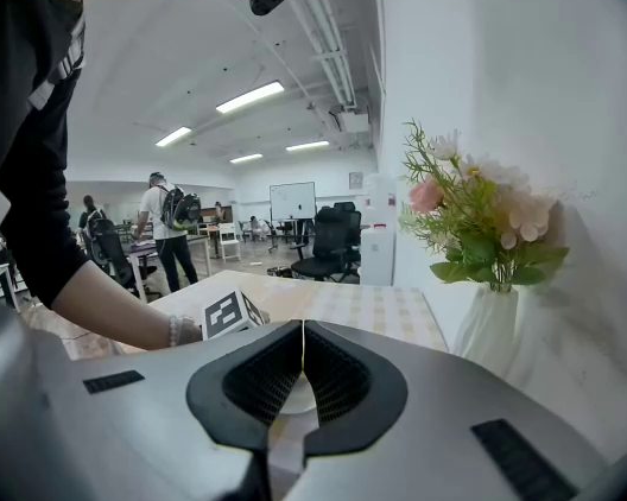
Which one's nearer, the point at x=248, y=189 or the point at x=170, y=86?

The point at x=170, y=86, I think.

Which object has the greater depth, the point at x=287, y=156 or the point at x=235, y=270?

The point at x=287, y=156 is the more distant one.

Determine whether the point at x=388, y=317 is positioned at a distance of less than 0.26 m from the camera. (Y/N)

N

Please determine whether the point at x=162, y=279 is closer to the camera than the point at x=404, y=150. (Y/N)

N

